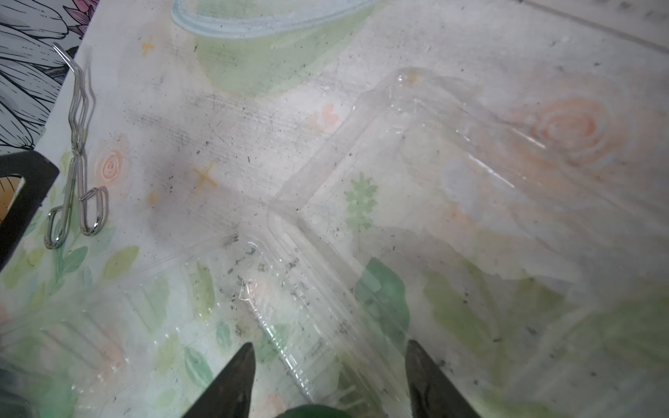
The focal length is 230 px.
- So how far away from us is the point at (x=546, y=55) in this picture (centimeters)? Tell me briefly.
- The camera sees the point at (x=546, y=55) at a depth of 13.0 centimeters.
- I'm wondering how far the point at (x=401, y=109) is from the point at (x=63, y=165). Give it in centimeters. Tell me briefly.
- The distance from the point at (x=63, y=165) to the point at (x=401, y=109) is 38.9 centimeters.
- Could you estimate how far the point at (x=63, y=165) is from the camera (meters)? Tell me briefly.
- The point at (x=63, y=165) sits 0.282 meters from the camera.
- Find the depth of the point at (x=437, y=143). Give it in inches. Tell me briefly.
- The z-distance from the camera to the point at (x=437, y=143) is 5.6 inches.
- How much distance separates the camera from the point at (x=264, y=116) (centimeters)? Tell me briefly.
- The range from the camera to the point at (x=264, y=116) is 19.0 centimeters.
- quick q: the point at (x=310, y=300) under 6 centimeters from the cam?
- nope
